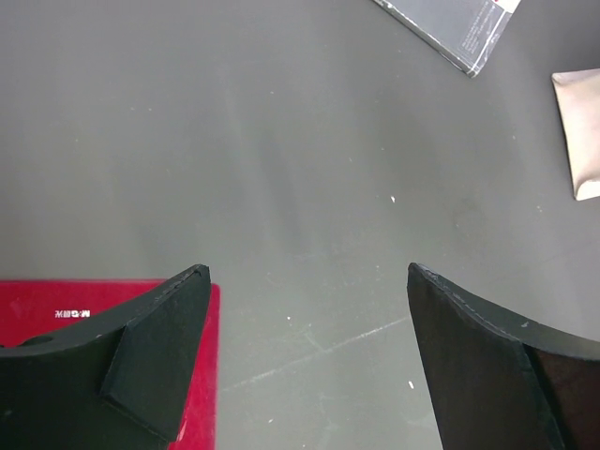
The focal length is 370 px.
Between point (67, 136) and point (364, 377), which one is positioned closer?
point (67, 136)

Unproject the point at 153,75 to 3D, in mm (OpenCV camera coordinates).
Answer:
(-135, -133, 323)

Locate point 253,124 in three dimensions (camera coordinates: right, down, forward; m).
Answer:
(-0.048, -0.095, 0.341)

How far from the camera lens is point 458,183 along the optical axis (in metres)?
0.390

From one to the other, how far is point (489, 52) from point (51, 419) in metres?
0.474

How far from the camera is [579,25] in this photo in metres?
0.441

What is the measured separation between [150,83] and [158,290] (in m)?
0.269

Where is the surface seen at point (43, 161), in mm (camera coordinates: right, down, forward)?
(-215, -53, 299)

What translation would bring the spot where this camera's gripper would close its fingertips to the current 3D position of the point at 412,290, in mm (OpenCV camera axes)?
(41, 6, -8)

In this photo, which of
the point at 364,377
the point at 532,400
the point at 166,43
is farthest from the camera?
the point at 364,377

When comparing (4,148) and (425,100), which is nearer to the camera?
(4,148)

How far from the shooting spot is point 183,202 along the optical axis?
0.323m

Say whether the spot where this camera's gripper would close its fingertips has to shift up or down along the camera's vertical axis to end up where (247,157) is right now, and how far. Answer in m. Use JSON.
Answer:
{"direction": "up", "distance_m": 0.083}

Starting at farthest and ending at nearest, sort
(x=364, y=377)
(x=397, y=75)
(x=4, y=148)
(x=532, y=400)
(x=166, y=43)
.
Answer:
(x=397, y=75) > (x=364, y=377) > (x=166, y=43) > (x=4, y=148) > (x=532, y=400)

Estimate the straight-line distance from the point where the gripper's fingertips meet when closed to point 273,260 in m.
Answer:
0.192

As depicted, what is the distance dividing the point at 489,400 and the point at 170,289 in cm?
9.2

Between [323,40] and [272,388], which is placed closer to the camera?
[272,388]

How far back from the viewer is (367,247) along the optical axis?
1.186 ft

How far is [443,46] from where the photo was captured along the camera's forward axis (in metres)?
0.386

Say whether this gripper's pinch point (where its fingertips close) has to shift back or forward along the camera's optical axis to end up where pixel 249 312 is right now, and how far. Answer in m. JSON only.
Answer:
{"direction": "forward", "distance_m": 0.182}

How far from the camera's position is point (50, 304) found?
0.291 metres

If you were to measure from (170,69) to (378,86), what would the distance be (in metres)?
0.202

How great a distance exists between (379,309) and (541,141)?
276 mm

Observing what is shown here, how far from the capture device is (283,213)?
1.127ft

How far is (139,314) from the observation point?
3.66 inches

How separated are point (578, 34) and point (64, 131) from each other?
0.572m

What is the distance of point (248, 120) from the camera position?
0.341 m
